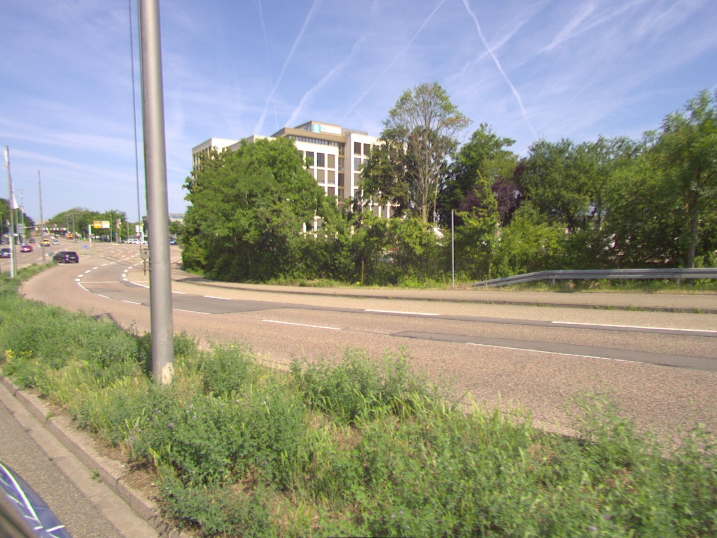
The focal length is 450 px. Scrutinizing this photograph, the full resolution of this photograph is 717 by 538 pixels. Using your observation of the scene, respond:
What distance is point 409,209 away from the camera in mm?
47437

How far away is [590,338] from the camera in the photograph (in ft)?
24.8

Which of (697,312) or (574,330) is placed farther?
(697,312)

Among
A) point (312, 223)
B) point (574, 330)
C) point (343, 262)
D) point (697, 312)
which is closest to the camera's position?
point (574, 330)

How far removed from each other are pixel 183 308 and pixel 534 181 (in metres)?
25.9

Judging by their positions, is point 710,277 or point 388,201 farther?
point 388,201

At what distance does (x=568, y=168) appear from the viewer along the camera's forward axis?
28.3m

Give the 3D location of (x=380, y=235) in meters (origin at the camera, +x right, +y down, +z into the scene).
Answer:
(1.20, -1.76, 23.87)

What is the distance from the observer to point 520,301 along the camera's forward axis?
14.5 metres

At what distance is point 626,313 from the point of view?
37.1 ft

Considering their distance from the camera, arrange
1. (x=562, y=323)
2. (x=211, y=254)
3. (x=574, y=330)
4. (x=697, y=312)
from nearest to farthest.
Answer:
(x=574, y=330), (x=562, y=323), (x=697, y=312), (x=211, y=254)

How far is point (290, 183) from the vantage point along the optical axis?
3953cm

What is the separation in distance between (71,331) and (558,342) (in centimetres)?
781

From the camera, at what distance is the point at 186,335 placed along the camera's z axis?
9218 millimetres

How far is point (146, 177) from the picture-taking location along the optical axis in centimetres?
452

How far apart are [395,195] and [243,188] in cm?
1406

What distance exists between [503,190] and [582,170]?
5.53 meters

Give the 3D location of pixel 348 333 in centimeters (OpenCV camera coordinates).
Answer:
(-20, 124, 883)

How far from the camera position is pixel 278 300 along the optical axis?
2051 centimetres

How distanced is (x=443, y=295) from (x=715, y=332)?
10.8m

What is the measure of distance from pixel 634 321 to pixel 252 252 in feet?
91.9

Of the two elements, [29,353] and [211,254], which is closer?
[29,353]

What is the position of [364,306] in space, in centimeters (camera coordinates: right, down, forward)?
(23, 128, 1572)
